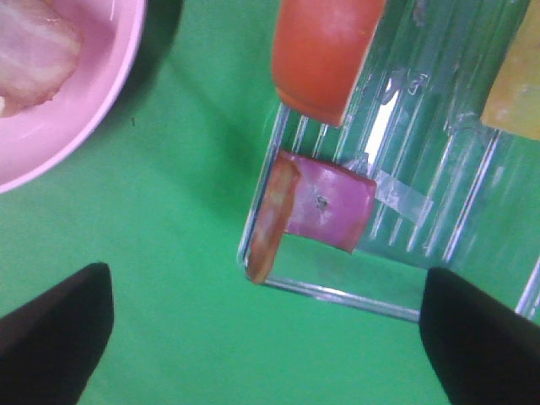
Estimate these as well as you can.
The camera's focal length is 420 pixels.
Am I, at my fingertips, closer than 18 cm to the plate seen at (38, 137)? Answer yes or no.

Yes.

